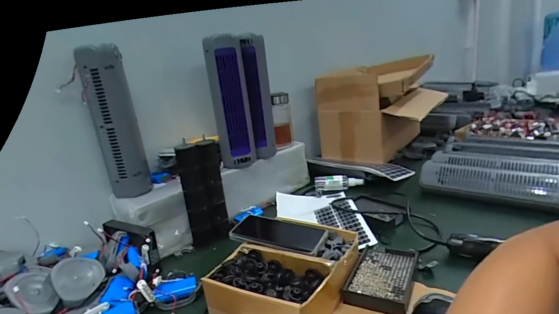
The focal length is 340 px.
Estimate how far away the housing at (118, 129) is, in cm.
68.5
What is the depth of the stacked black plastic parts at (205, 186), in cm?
71.5
